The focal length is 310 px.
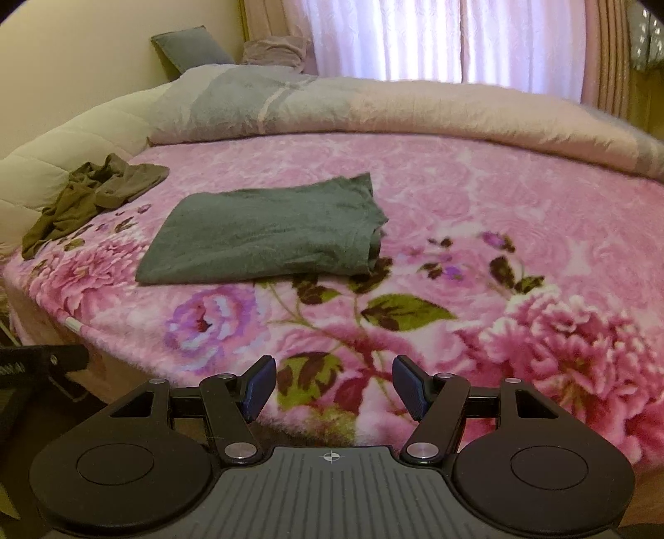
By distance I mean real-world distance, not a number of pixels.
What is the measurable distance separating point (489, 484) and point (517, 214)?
1.414 ft

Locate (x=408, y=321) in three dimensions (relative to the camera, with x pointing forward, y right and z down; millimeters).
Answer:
(254, 71, 34)

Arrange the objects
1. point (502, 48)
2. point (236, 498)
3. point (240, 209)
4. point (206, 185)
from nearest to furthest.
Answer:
point (236, 498) < point (240, 209) < point (206, 185) < point (502, 48)

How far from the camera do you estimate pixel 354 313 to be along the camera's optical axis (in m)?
0.27

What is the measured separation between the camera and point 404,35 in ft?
4.06

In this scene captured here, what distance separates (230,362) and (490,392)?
20.9cm

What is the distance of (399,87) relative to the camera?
0.74m

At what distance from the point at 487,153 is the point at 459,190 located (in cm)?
23.6

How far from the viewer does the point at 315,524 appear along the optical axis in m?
0.04

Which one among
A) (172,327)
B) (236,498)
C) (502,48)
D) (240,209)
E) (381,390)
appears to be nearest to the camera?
(236,498)

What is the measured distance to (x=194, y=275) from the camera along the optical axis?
0.33 meters

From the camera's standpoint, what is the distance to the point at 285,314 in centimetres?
27.9

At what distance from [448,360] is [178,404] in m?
0.20

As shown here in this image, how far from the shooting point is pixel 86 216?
0.54m

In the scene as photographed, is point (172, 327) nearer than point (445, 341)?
No

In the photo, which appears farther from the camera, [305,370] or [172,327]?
[172,327]

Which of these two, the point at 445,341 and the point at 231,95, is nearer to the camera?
the point at 445,341

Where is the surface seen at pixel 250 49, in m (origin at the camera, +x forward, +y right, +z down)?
(1.386, -0.439, -1.382)

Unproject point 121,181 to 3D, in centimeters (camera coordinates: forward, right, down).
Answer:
(59.9, -49.8, -24.6)

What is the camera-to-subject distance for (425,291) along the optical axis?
0.919 feet

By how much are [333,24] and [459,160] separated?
4.768 ft

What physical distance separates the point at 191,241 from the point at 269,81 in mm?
821

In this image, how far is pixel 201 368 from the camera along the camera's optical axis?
0.24 meters
